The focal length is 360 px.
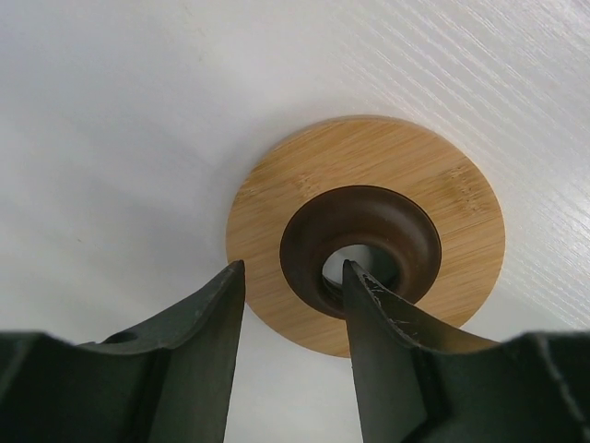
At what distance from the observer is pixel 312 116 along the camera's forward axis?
0.143 meters

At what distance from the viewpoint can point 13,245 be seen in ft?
0.637

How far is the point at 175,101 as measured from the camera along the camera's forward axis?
0.148 meters

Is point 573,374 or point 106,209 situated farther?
point 106,209

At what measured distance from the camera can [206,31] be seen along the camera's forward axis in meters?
0.134

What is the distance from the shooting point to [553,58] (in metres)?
0.124

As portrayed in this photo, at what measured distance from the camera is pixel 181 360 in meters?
0.067

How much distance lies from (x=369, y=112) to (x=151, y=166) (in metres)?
0.098

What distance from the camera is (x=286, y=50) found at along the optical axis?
13.4 centimetres

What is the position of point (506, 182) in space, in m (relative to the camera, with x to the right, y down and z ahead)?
(0.084, -0.017, 0.145)

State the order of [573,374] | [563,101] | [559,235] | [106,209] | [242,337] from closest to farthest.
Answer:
[573,374]
[563,101]
[559,235]
[106,209]
[242,337]

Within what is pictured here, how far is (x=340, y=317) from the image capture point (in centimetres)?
17.0

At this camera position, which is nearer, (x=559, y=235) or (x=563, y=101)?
(x=563, y=101)

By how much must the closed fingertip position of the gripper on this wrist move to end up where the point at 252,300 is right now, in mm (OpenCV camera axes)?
(-21, 20, 28)

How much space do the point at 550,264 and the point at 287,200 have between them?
0.120m

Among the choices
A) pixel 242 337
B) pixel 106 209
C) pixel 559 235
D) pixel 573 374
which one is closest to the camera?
pixel 573 374

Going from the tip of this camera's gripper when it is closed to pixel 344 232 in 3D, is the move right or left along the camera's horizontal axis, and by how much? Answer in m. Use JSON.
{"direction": "right", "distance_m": 0.020}

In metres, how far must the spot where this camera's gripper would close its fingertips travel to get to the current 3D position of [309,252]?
0.009

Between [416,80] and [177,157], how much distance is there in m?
0.103

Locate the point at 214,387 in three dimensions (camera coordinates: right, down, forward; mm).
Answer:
(-22, 42, 93)

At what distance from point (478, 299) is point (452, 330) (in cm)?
9.7

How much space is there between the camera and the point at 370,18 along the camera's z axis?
12.6 cm

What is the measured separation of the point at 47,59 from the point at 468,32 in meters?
0.164

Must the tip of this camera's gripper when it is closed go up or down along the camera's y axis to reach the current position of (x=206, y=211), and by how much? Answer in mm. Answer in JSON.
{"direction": "up", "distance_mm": 24}

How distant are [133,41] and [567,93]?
0.537 ft

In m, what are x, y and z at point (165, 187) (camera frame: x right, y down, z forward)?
(-0.061, -0.017, 0.166)

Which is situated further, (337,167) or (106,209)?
(106,209)
